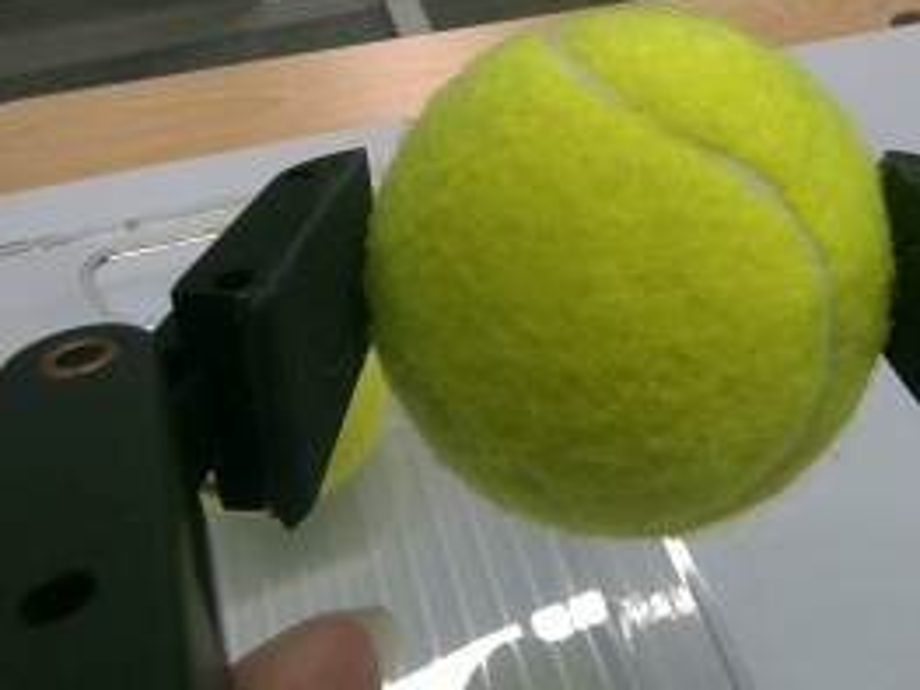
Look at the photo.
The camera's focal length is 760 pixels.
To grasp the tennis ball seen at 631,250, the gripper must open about 3 inches.
